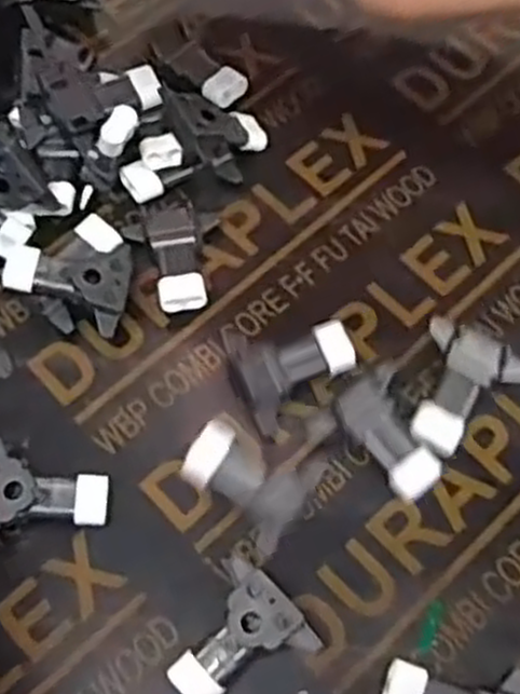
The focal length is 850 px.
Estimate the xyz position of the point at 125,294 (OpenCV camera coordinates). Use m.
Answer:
(-0.073, -0.029, 0.468)

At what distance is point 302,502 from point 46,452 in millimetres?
141

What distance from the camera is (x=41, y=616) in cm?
41.9

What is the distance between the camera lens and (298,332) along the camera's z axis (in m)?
0.486

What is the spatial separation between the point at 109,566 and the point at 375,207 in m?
0.263

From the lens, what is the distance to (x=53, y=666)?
0.407 meters

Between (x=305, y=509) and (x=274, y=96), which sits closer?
(x=305, y=509)

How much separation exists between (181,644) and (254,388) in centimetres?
13.6

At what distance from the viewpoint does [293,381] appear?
17.98 inches

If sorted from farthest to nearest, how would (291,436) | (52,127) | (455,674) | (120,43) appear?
1. (120,43)
2. (52,127)
3. (291,436)
4. (455,674)

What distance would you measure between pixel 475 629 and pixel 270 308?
0.680 feet

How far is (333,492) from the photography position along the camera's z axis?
446 millimetres

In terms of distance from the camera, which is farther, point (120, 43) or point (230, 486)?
point (120, 43)

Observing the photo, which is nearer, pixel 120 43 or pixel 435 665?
pixel 435 665

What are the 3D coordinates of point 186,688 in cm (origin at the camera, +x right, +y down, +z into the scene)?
(-3.5, 16.0, 39.0)

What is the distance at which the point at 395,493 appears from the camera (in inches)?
17.23

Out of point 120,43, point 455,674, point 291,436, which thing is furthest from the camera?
point 120,43

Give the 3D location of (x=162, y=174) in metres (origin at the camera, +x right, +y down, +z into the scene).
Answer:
(-0.058, -0.102, 0.512)

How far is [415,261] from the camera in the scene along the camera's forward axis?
0.505 meters

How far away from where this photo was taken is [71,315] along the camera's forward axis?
483 millimetres

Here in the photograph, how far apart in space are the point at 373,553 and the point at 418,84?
1.034 feet

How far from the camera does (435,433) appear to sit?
44.5cm

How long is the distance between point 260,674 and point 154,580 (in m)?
0.070
